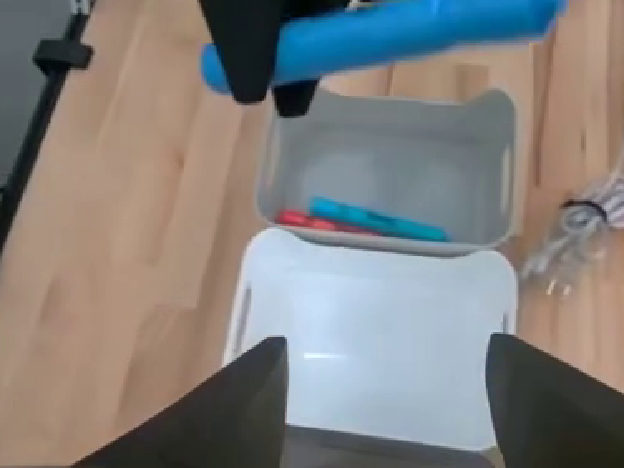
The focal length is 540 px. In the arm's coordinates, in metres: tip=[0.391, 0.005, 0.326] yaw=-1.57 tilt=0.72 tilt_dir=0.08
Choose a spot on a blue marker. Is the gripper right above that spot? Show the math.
Blue marker: at (497, 7)
Where the gripper would land: (381, 433)
Gap right in the image ≈ 0.028 m
Gap up in the image ≈ 0.083 m
Image right, in the arm's axes = (cos(yaw), sin(yaw)) = (cos(-1.57), sin(-1.57)) = (0.001, -1.000)
Image up, in the arm's axes = (-sin(yaw), cos(yaw)) = (1.000, 0.001)
Move = gap right × image right + gap up × image up = 0.028 × (0.001, -1.000) + 0.083 × (1.000, 0.001) = (0.083, -0.028) m
Goal = tip + move = (0.391, 0.005) + (0.083, -0.028) = (0.474, -0.023) m
Length of the move = √(0.083² + (-0.028)²) = 0.088 m
Lined up (within 0.02 m)? 0.088 ≥ 0.02, so no
